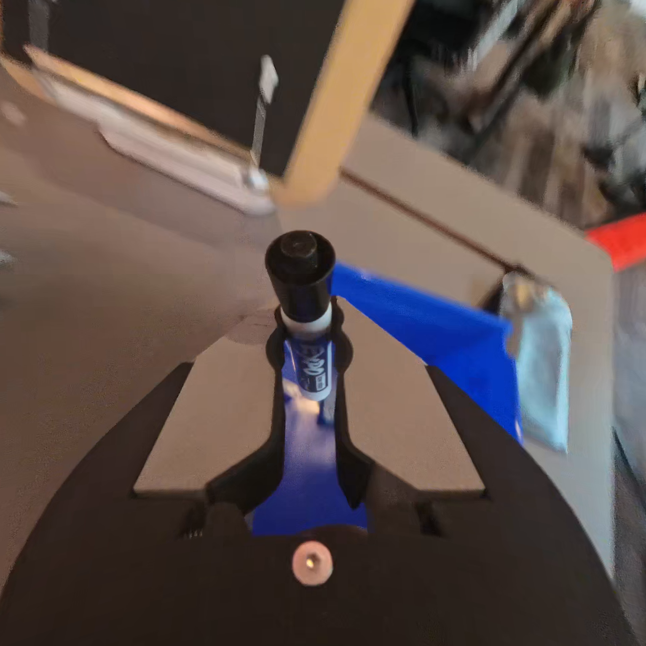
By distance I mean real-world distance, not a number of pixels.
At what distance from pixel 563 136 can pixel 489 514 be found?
10.675 feet

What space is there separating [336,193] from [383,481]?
1.525 ft

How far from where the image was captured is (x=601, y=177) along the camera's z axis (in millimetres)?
2386

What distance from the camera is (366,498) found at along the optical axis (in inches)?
2.86

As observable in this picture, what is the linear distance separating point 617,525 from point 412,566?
5.691 feet

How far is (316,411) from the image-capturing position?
33.5 centimetres

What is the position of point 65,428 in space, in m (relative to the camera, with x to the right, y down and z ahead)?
(-0.212, 0.086, 0.268)

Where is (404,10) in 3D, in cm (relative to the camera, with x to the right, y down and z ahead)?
(6.3, -24.4, 27.4)

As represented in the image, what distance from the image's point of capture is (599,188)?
230.8cm

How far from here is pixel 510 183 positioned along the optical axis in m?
2.034

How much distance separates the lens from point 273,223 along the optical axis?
1.397 feet

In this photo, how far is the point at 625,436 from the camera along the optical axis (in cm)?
143.3

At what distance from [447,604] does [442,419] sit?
0.126 ft

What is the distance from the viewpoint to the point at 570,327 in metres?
0.472

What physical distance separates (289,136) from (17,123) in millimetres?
334

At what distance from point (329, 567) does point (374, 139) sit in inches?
24.21

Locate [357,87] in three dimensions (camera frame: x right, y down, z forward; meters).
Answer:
(0.029, -0.202, 0.298)

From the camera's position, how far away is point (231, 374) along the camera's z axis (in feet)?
0.294
